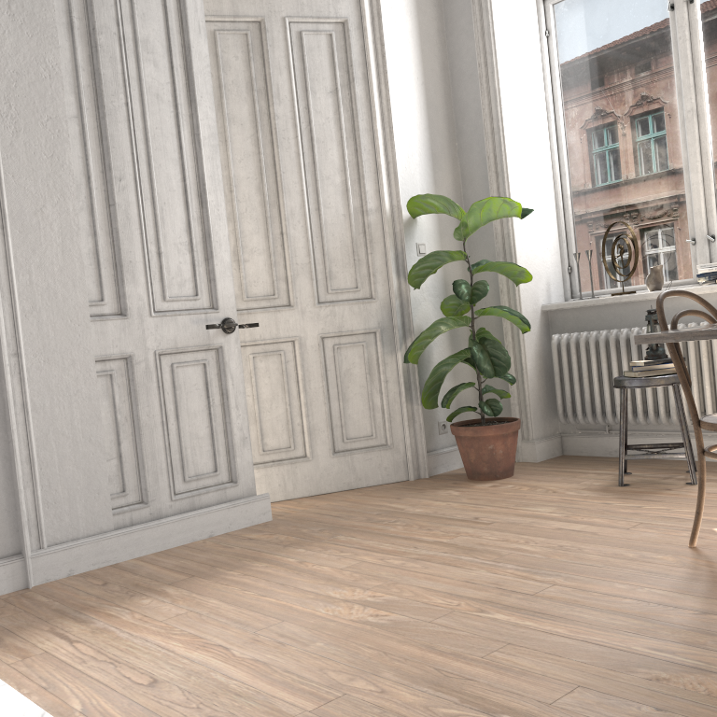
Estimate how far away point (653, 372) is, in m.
4.128
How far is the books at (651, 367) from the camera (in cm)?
413.7
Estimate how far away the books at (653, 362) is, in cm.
413.5
